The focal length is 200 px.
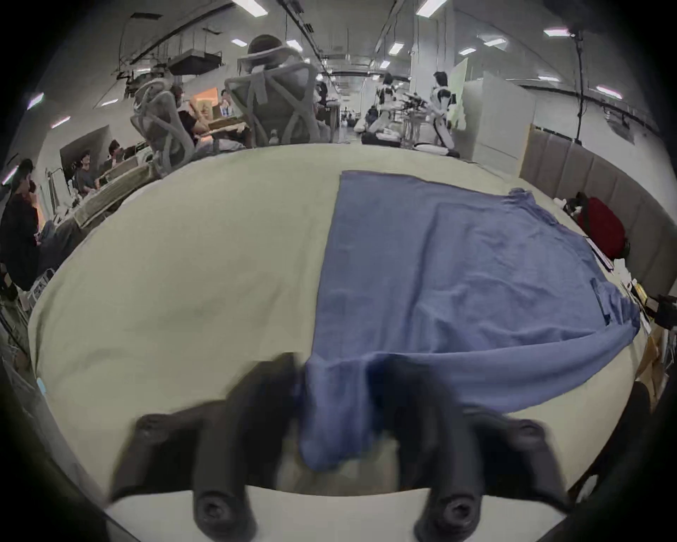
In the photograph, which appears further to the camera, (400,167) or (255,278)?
(400,167)

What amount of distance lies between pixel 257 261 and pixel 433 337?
16.7cm

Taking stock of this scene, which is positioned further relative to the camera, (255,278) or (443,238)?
(443,238)

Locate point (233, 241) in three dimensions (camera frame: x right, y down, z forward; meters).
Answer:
(-0.123, -0.035, 0.213)

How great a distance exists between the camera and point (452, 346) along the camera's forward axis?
0.387ft

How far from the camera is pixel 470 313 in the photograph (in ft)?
0.462

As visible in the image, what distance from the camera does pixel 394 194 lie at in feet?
1.049

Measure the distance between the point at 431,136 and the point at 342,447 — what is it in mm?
3698

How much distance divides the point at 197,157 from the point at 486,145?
350.7 cm

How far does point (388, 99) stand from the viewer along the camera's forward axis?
8.183 ft

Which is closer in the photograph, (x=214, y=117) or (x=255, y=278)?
(x=255, y=278)

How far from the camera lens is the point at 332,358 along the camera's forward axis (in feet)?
0.363

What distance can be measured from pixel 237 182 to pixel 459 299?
0.470 metres

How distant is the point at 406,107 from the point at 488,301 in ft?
11.908

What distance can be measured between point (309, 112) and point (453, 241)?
110.2 centimetres

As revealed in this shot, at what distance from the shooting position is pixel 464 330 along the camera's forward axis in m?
0.129

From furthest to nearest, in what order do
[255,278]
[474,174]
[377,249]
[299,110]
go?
1. [299,110]
2. [474,174]
3. [377,249]
4. [255,278]

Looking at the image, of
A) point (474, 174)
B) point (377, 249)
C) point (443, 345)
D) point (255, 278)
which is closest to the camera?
point (443, 345)

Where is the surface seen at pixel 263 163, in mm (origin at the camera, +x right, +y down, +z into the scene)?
(-232, -335, 536)

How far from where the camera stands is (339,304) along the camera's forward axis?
14.9 centimetres

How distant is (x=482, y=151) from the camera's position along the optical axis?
2.153 meters

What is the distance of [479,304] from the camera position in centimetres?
14.9

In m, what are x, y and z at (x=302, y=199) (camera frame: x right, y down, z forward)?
(-0.058, -0.113, 0.300)
